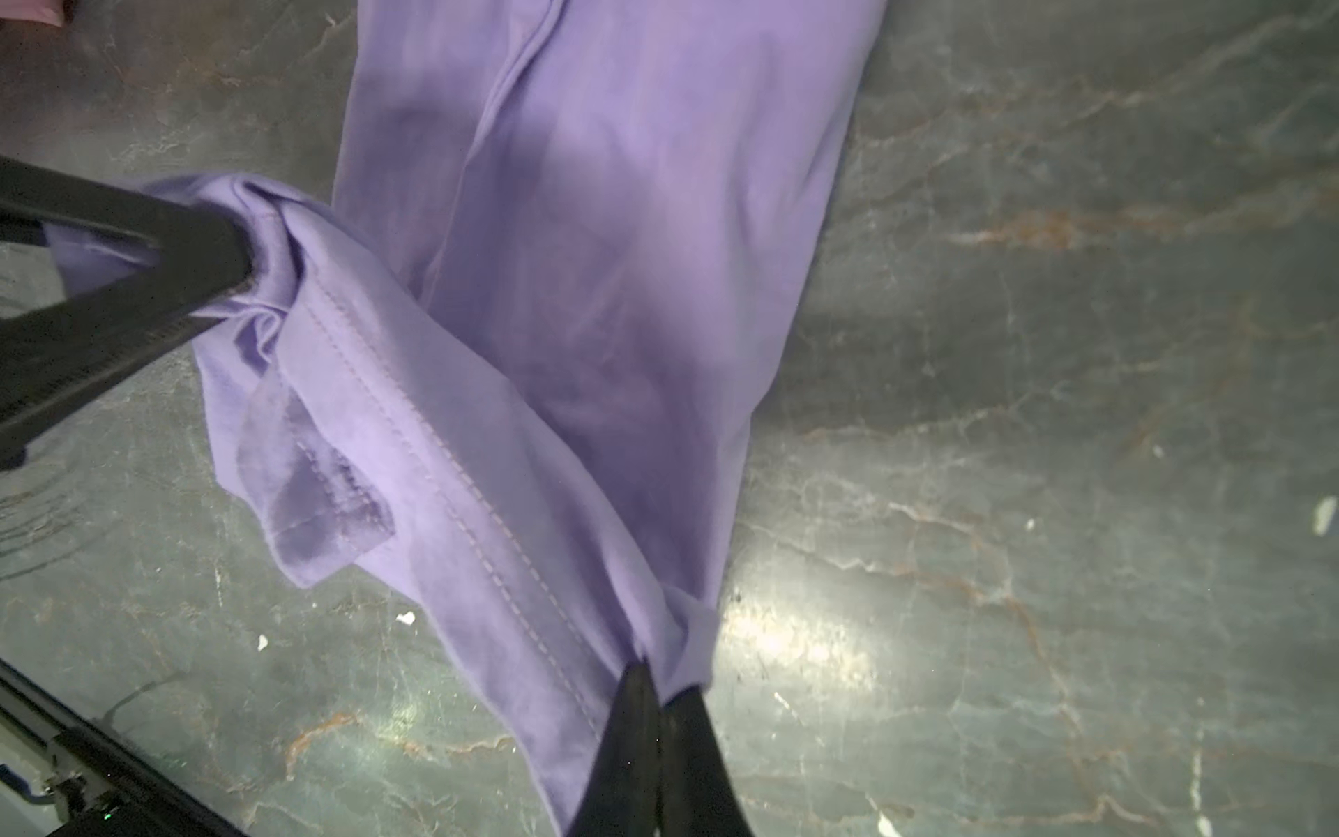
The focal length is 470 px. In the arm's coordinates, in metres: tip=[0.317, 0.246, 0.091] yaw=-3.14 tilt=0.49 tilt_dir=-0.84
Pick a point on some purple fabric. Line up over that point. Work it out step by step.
Purple fabric: pixel (579, 286)
Where the gripper would land: (729, 550)
Offset right in the image: about -0.054 m
Offset up in the image: about 0.085 m
Image right, in the arm's axes = (cos(yaw), sin(yaw)) = (cos(-3.14), sin(-3.14)) = (-1.000, -0.002)
Image up, in the arm's axes = (-sin(yaw), cos(yaw)) = (0.002, -1.000)
Move = offset right * image right + offset up * image up = -0.054 * (-1.000, -0.002) + 0.085 * (0.002, -1.000) = (0.054, -0.085) m
Goal = tip + move = (0.317, 0.246) + (0.054, -0.085) = (0.371, 0.161) m
Length of the move = sqrt(0.054^2 + (-0.085)^2) = 0.101 m
Lined up before the move (within 0.02 m)? 0.101 >= 0.02, so no
